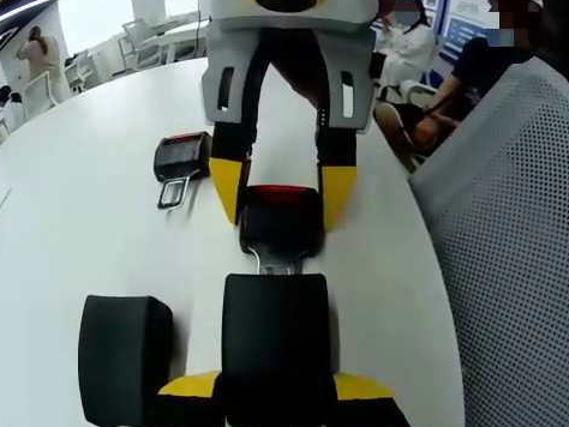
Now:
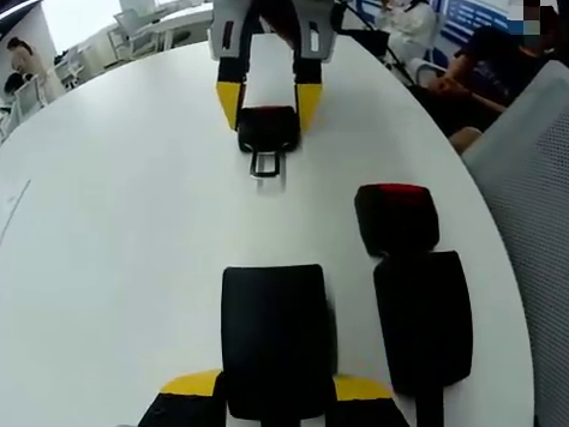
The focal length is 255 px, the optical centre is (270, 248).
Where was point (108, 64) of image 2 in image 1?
[116, 71]
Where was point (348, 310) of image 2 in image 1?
[208, 343]
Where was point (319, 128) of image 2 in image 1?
hidden
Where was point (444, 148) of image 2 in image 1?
[388, 169]
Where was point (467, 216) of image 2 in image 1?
[396, 248]
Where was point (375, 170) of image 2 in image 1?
hidden
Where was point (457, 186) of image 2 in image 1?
[392, 212]
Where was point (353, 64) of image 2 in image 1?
hidden
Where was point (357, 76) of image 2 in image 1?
hidden
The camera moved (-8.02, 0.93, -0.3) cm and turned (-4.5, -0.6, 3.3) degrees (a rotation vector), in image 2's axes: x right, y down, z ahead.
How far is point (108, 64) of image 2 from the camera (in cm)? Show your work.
Match in image 1: (116, 71)
Lens distortion: too large to triangulate
Estimated depth: about 261.1 cm
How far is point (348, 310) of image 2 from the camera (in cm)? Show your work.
Match in image 1: (208, 343)
Lens distortion: too large to triangulate
Estimated depth: about 14.8 cm
